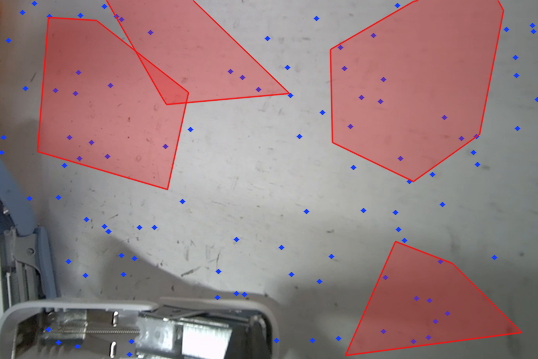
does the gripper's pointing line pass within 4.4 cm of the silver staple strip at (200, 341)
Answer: Yes
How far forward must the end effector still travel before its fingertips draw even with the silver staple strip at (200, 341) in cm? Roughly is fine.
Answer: 1 cm.
